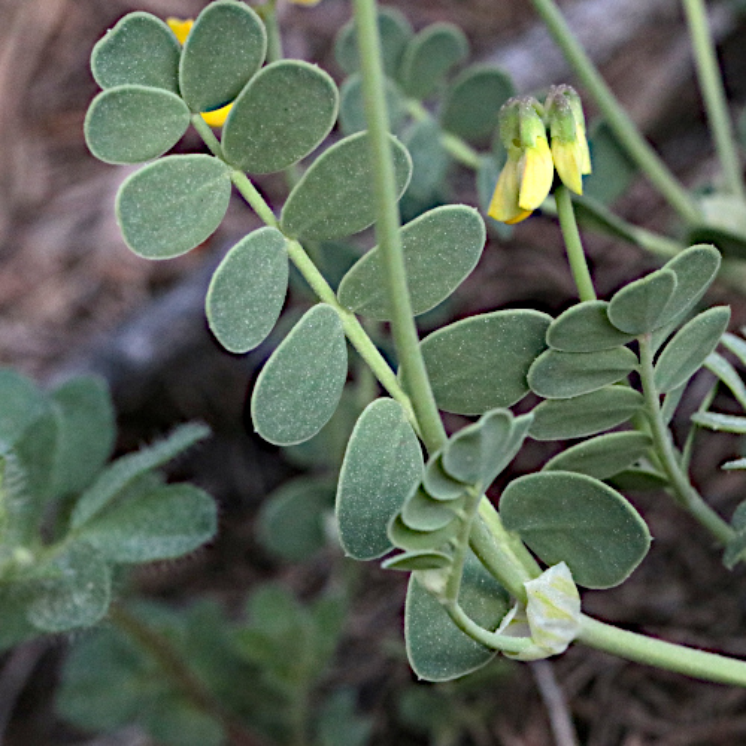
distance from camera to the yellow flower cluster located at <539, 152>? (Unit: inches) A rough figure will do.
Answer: Maybe 4 inches.
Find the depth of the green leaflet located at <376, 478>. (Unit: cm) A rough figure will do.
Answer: About 9 centimetres.
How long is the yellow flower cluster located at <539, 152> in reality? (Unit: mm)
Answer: I'd guess 11 millimetres.
